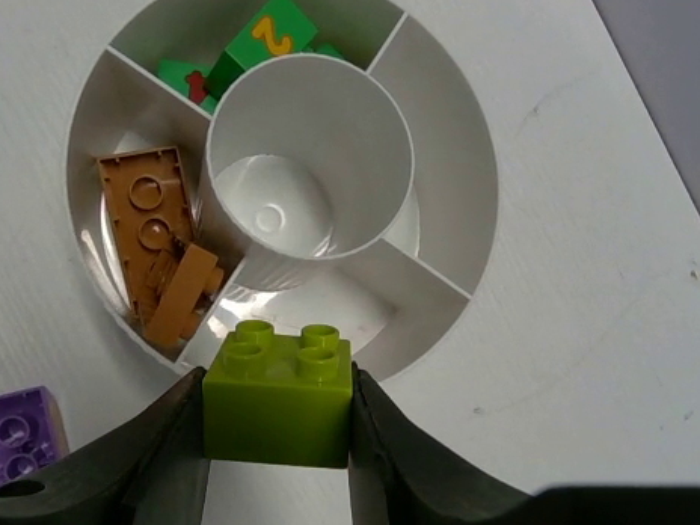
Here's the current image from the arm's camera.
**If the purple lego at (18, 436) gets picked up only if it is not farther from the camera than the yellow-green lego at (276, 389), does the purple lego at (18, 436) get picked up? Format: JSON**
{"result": "no"}

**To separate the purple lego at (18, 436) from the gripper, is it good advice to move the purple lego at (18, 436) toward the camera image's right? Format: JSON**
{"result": "no"}

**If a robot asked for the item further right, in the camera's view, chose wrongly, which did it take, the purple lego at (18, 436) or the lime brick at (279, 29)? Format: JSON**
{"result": "the purple lego"}

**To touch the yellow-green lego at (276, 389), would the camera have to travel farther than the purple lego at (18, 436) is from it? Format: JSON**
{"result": "no"}

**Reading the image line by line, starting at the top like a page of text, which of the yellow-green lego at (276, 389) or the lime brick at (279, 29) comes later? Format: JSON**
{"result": "the yellow-green lego"}

